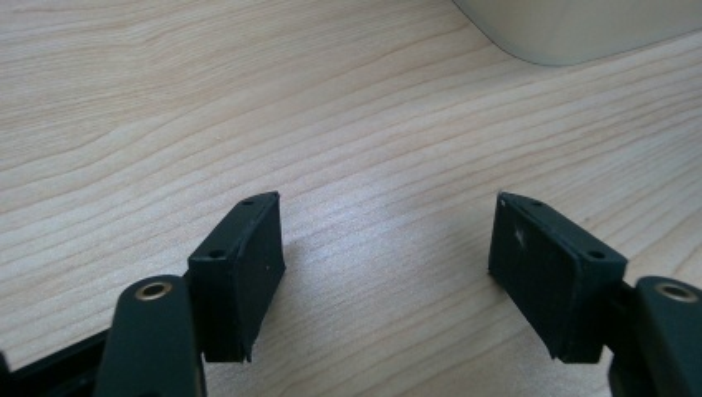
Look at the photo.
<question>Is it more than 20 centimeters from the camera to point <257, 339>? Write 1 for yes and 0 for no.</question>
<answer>0</answer>
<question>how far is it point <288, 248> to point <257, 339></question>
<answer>2.8 centimeters.</answer>
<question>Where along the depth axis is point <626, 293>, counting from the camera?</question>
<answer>6.2 centimeters.</answer>
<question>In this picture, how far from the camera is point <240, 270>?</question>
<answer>6.7 centimeters.</answer>
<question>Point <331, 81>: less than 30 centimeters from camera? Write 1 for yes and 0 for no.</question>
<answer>1</answer>
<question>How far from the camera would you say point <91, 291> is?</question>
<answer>10.7 centimeters.</answer>
